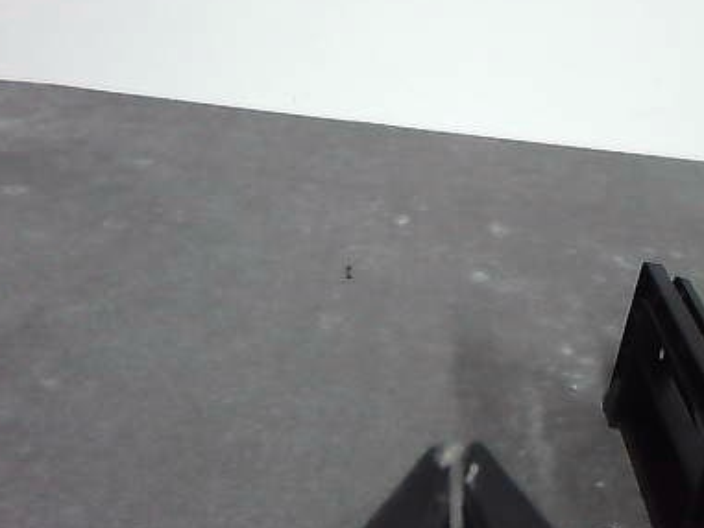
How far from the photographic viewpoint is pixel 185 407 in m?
0.365

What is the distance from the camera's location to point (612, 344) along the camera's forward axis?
432mm

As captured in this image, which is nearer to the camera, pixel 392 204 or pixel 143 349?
pixel 143 349

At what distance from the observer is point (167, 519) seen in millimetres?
307

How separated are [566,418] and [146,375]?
188mm

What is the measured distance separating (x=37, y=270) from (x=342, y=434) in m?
0.205

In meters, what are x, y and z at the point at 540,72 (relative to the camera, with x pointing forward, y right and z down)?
(0.704, 0.160, -0.164)

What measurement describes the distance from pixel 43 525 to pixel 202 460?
0.058m

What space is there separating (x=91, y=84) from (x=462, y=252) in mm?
400

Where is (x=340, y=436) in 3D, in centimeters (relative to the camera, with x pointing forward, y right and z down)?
(35.2, -0.4, 7.2)

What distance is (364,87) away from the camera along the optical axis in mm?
728

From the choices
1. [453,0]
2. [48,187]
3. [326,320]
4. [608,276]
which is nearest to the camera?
[326,320]

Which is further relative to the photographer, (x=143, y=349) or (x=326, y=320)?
(x=326, y=320)

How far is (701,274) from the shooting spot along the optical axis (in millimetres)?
518

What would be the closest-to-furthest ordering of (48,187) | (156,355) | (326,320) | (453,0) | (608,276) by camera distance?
1. (156,355)
2. (326,320)
3. (608,276)
4. (48,187)
5. (453,0)

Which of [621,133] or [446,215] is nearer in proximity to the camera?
[446,215]

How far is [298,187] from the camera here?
59.4 centimetres

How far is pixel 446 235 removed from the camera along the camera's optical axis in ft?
1.776

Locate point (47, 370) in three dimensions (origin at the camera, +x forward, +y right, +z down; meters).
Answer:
(0.384, -0.130, 0.046)

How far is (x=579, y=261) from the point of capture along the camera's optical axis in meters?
0.522

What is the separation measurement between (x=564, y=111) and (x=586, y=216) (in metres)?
0.162

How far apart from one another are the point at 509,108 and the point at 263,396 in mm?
434

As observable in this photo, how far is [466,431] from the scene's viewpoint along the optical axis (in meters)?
0.360
